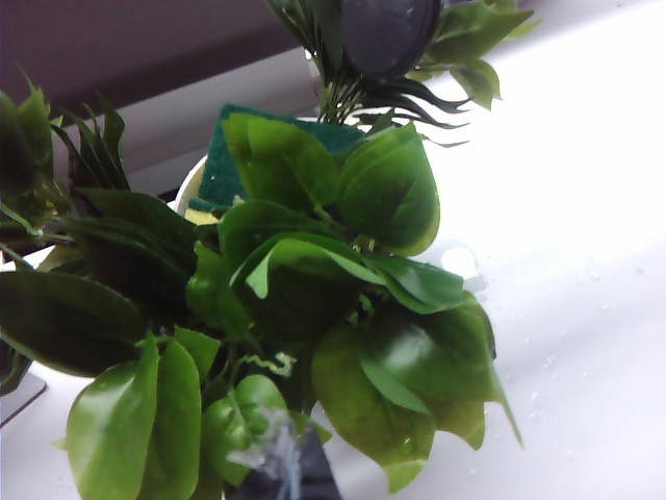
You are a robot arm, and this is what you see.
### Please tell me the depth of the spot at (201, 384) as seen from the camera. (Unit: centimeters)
Approx. 16.5 cm

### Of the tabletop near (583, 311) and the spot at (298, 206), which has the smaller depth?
The spot at (298, 206)

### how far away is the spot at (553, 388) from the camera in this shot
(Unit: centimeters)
Approx. 36.8 cm

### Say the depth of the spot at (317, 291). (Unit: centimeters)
Approx. 17.9 cm

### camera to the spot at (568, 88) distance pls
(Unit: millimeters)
Approx. 538 mm

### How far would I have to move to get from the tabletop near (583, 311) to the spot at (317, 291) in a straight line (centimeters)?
Approx. 30.7 cm

